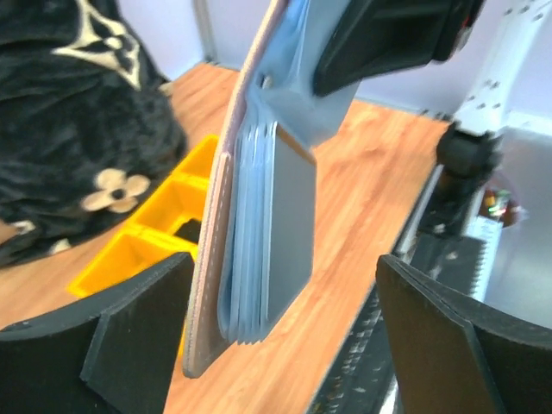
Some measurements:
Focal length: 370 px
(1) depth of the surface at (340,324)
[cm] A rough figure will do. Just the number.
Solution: 51
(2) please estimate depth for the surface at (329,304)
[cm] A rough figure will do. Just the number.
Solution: 53
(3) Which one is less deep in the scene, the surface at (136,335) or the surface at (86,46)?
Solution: surface at (136,335)
